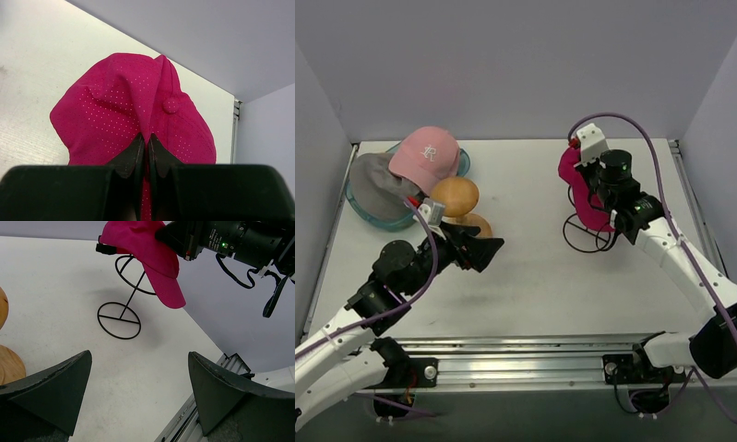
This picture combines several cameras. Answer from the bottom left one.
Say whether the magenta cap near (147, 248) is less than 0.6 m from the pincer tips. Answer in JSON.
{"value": true}
